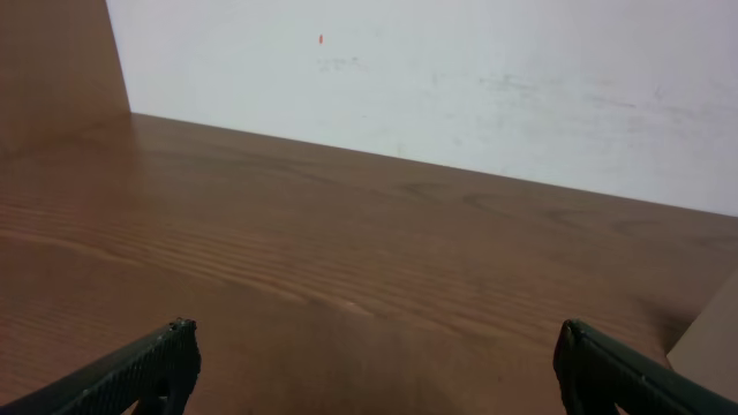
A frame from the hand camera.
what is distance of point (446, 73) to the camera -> 0.546 metres
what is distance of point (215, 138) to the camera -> 0.615 metres
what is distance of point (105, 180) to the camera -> 0.468 metres
